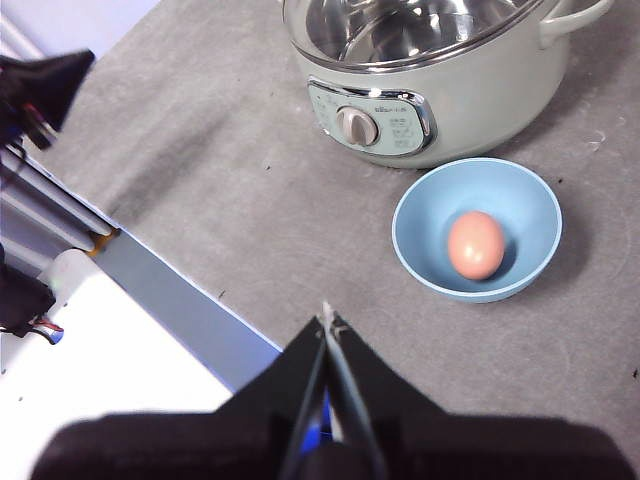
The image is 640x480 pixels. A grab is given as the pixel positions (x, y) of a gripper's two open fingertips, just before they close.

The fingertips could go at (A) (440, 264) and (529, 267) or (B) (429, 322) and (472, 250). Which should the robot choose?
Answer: B

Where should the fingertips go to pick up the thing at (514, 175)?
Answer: [[386, 251], [462, 243]]

